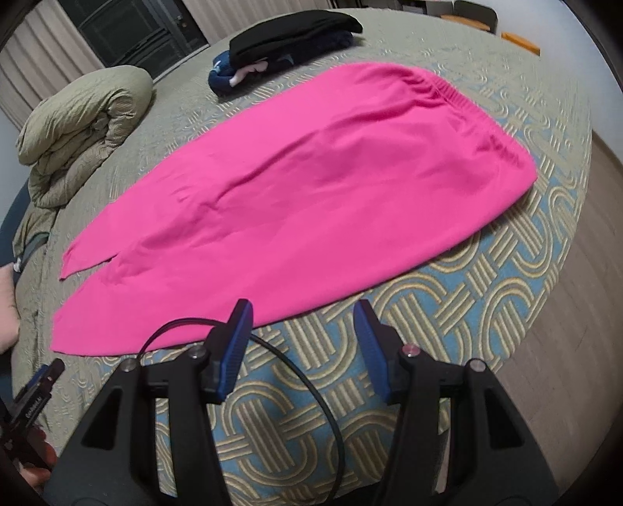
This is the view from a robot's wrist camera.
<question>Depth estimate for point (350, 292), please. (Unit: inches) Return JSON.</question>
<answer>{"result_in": 6.3}</answer>
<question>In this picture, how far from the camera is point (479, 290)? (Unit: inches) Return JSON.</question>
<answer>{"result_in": 5.1}</answer>
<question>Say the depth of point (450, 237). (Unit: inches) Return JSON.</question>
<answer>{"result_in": 5.8}</answer>
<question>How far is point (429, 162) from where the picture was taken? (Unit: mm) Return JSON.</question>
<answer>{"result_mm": 171}</answer>
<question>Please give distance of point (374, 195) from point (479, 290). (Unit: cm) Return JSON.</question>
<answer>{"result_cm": 11.0}</answer>
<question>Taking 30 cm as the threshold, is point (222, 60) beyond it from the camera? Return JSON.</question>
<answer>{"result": true}</answer>
